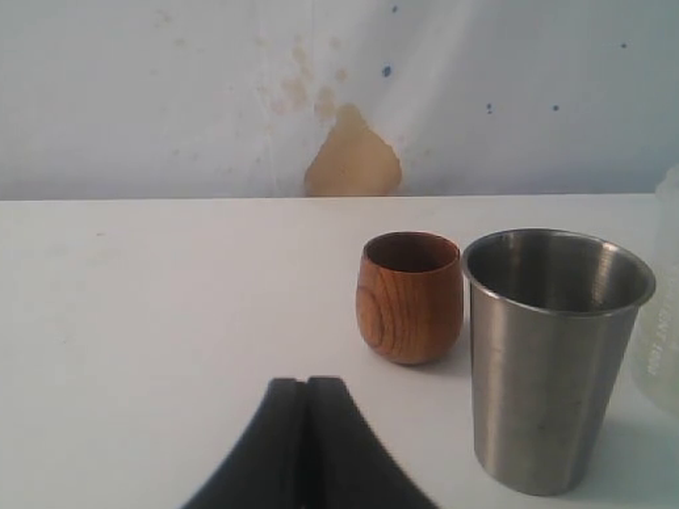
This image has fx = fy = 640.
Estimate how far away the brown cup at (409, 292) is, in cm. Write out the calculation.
True size ≈ 9.0 cm
Endpoints: (409, 232), (409, 364)
Size in pixels = 364 − 232 = 132 px
Distance = focal length × true size ÷ size in pixels = 640 × 9.0 ÷ 132 = 43.6 cm
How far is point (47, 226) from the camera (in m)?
0.679
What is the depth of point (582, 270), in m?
0.345
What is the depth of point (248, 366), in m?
0.449
